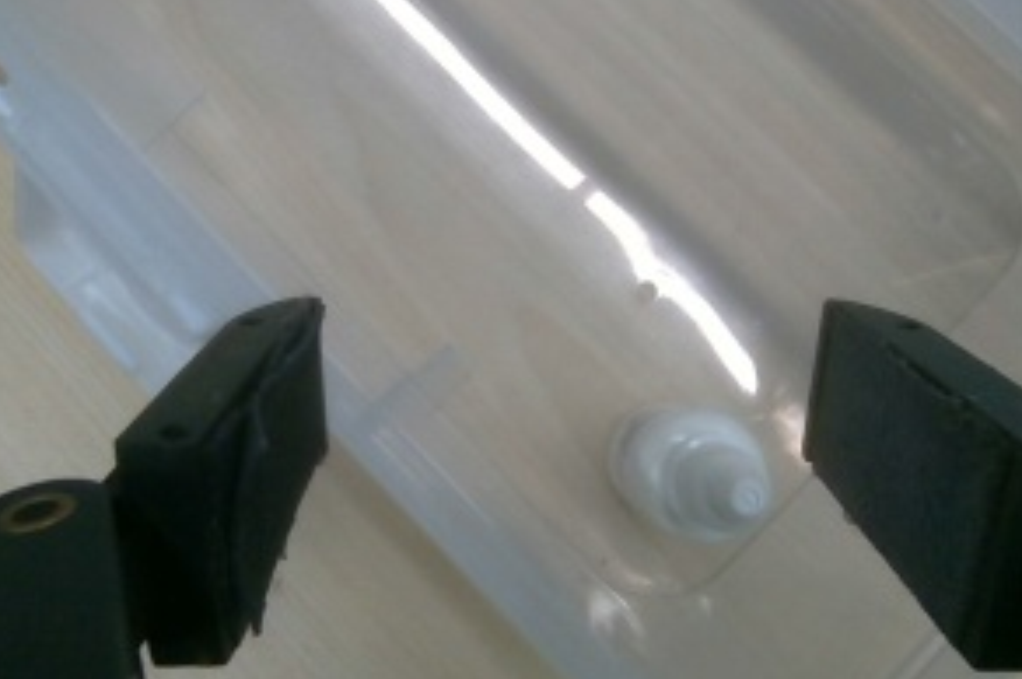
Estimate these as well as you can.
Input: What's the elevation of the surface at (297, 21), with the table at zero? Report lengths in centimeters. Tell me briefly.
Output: The surface at (297, 21) is 0.0cm above the table.
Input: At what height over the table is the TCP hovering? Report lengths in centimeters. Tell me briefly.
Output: To bring its tips level with the table, the hand must descend 11.7cm.
